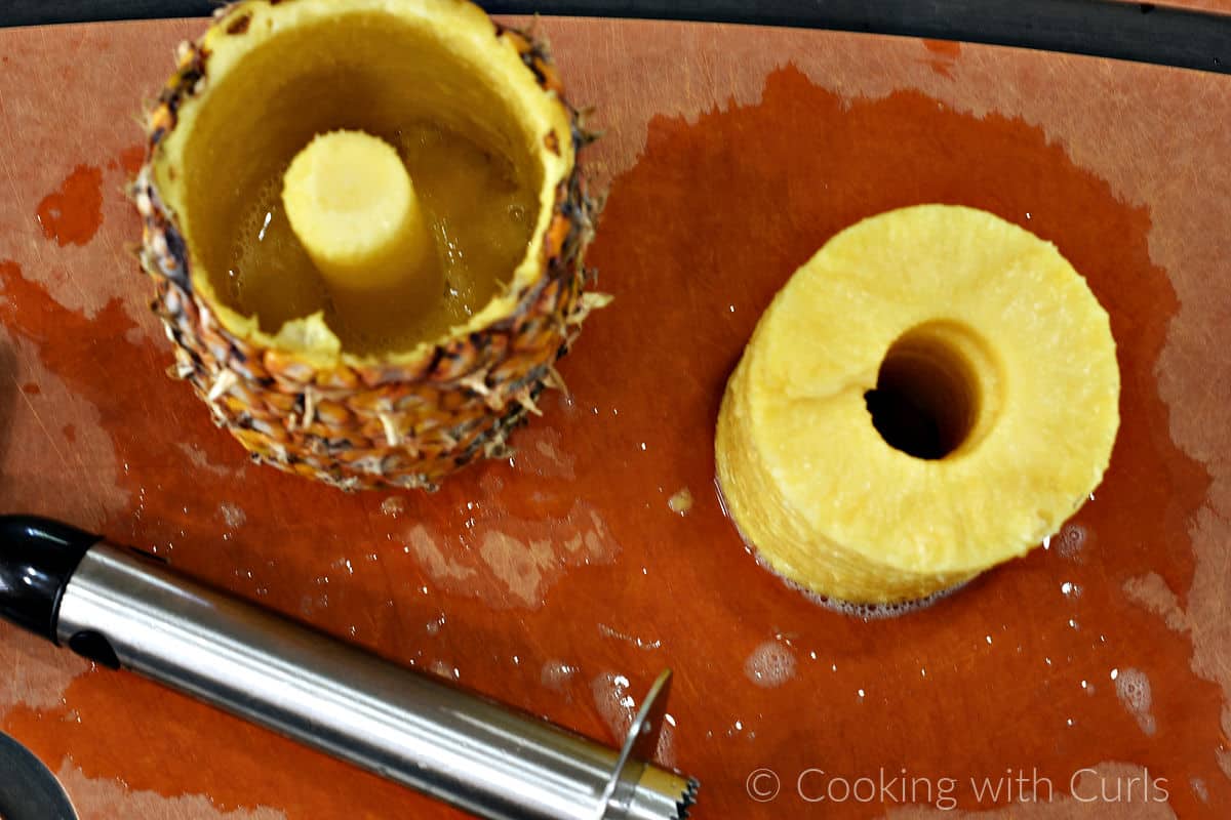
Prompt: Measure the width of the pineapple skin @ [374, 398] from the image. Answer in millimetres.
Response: Approximately 119 mm.

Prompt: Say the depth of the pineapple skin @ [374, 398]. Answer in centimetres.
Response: The pineapple skin @ [374, 398] sits about 38.2 cm away.

